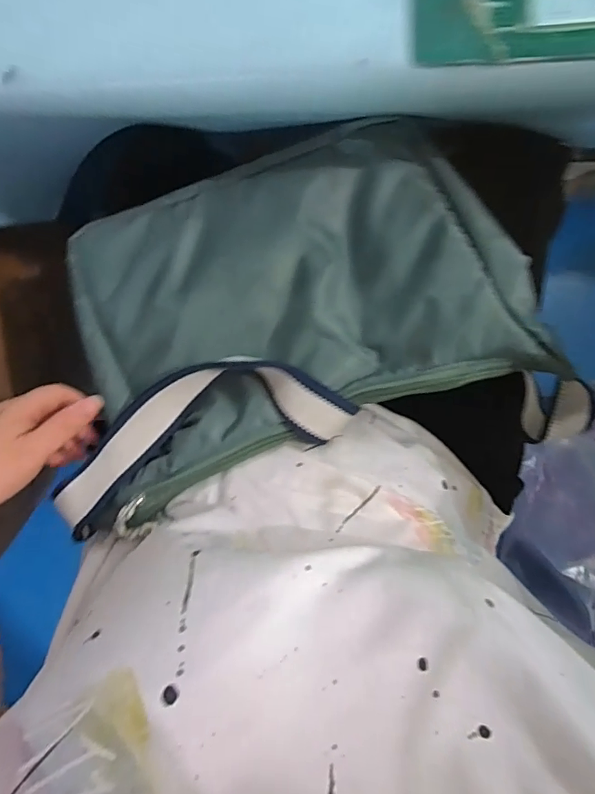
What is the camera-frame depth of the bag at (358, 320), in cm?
40.7
